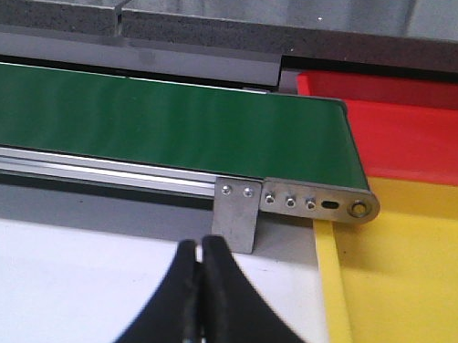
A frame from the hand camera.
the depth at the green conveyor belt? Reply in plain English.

The green conveyor belt appears at a camera distance of 0.380 m.

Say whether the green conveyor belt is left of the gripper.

Yes.

